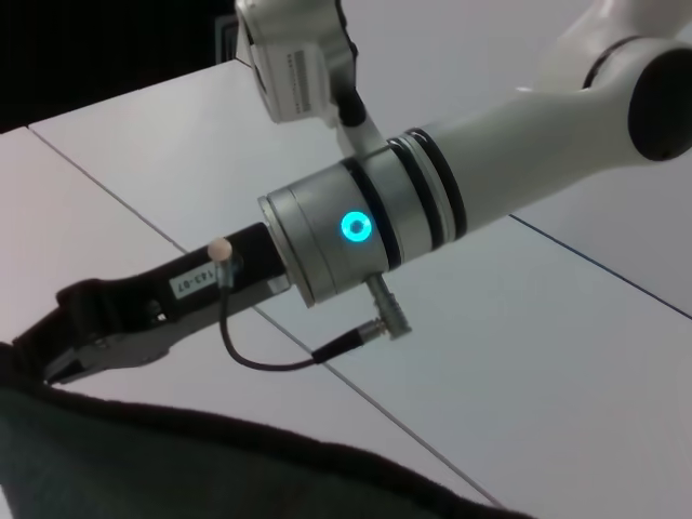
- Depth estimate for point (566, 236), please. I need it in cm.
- 83.4 cm
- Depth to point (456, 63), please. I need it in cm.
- 84.7 cm
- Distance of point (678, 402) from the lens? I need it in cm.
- 68.2 cm
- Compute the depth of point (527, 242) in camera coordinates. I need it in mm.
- 831 mm
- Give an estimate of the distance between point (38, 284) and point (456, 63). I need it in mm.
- 561 mm
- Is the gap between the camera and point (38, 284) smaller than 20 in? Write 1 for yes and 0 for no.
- 0
